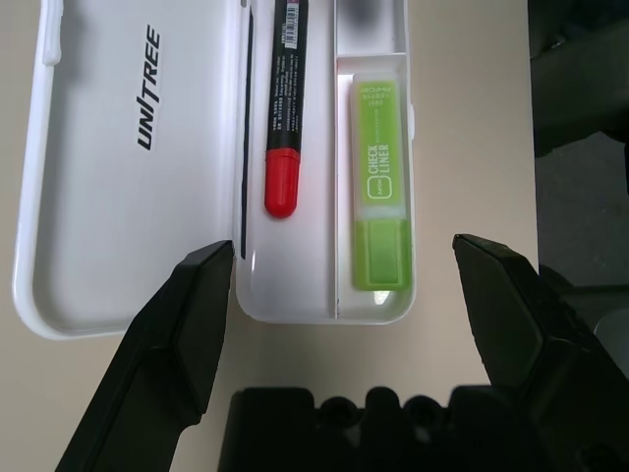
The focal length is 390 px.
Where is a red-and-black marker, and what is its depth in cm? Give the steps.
Position in the image: (282, 145)
Edge pixels: (269, 108), (301, 110)
Size in the image = sqrt((301 - 269)**2 + (110 - 108)**2) = 32 px
Actual size ~ 1.6 cm
Depth = focal length * actual size / size in the image = 390 * 1.6 / 32 = 19.5 cm
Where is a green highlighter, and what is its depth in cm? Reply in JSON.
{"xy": [383, 256], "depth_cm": 17.9}
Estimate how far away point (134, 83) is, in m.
0.149
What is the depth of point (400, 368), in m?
0.182
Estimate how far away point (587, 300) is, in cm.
32.0
